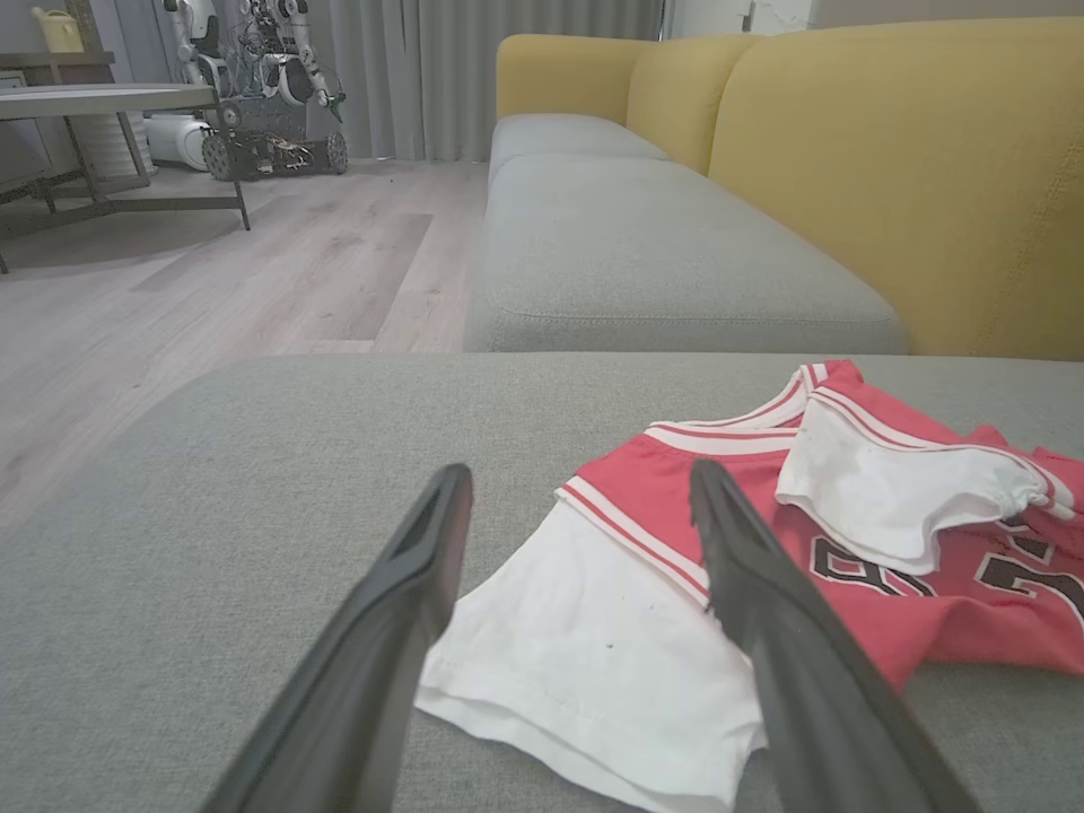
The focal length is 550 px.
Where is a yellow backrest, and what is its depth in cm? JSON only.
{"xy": [1021, 162], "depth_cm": 59.0}
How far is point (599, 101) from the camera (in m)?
2.570
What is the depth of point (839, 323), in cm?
68.2
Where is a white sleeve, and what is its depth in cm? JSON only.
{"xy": [584, 670], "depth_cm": 21.8}
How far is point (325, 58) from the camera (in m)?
3.091
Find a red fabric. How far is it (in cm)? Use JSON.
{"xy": [1041, 596], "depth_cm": 23.2}
